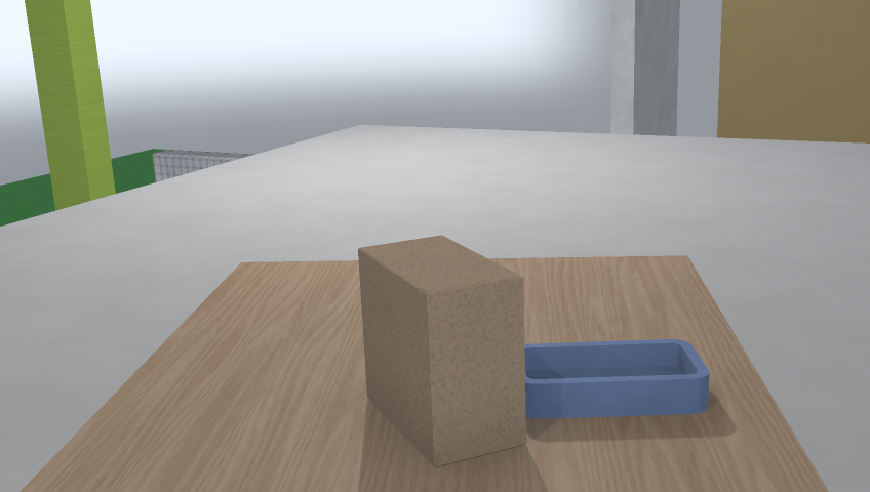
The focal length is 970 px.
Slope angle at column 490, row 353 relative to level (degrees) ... 90 deg
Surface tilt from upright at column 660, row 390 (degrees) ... 0 deg
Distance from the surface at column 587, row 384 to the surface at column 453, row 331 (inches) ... 3.6 in
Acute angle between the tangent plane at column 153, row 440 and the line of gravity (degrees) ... 90 deg
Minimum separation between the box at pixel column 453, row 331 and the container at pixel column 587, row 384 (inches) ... 0.5 in
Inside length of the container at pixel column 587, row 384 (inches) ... 3.5 in
